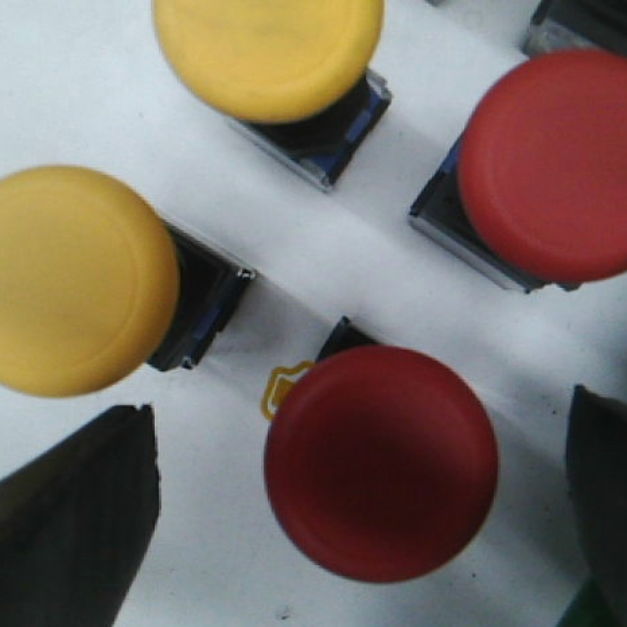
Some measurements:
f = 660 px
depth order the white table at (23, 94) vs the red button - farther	The white table.
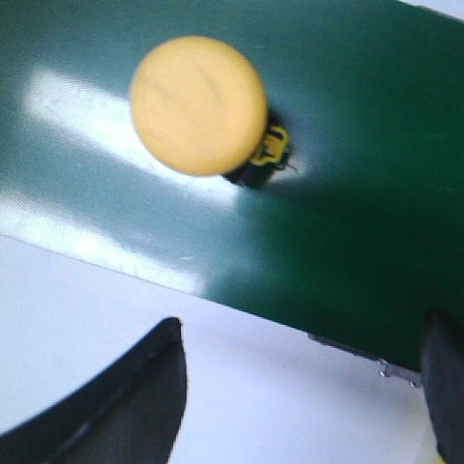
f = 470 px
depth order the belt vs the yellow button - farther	The belt.
